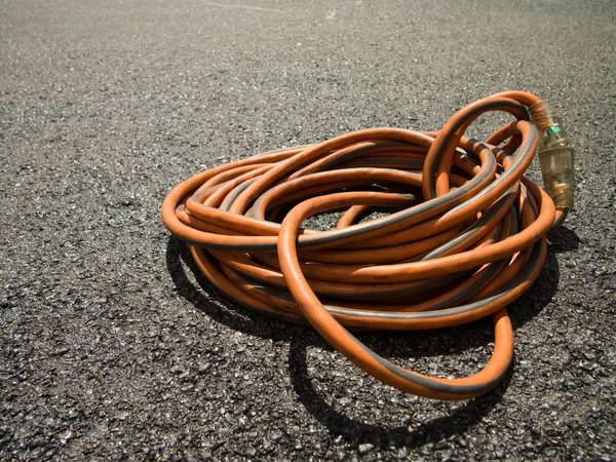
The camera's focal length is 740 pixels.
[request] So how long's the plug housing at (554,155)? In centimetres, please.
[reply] approx. 11.2 cm
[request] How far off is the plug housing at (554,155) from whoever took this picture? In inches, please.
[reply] approx. 30.0 in
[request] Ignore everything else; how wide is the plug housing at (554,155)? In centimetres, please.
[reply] approx. 3.7 cm
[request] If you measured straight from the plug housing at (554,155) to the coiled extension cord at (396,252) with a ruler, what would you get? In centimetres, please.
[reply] approx. 21.0 cm
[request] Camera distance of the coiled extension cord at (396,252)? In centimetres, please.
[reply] approx. 68.7 cm
